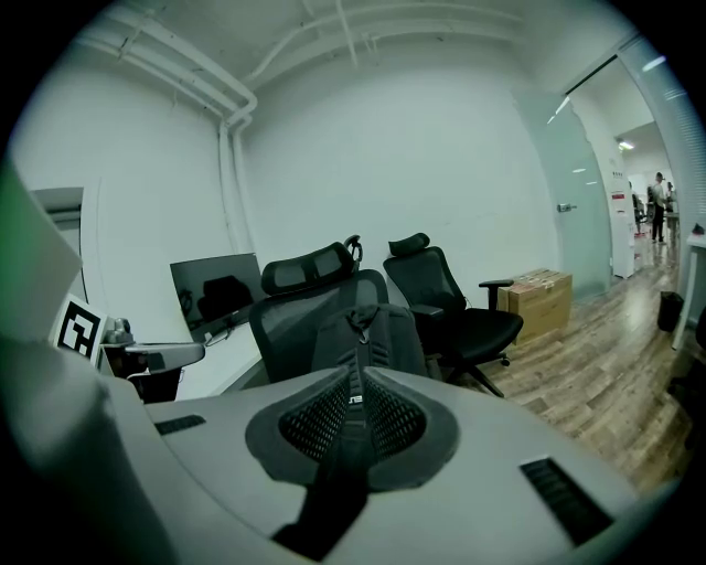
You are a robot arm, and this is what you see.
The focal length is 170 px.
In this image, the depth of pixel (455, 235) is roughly 4.6 feet.
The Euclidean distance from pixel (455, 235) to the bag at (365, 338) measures 4.7 feet.
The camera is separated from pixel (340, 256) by 2.2 feet.
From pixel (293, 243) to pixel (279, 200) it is 1.6 feet.
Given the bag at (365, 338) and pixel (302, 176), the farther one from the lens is pixel (302, 176).
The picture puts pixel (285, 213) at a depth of 5.1 feet.
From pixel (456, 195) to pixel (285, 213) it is 5.5 feet.
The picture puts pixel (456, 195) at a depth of 4.4 feet.
